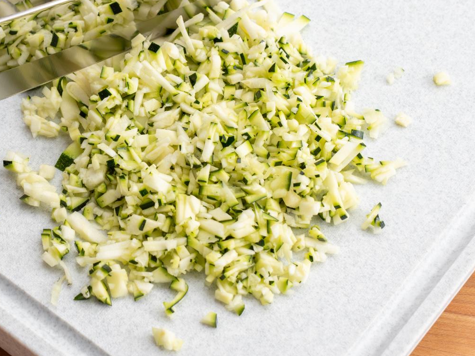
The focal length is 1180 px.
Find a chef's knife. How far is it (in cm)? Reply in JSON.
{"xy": [38, 71], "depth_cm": 54.8}
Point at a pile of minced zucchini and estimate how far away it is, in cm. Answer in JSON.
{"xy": [202, 156], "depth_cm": 51.8}
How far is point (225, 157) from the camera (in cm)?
51.7
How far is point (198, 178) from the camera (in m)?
0.51
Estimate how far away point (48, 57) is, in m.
0.55
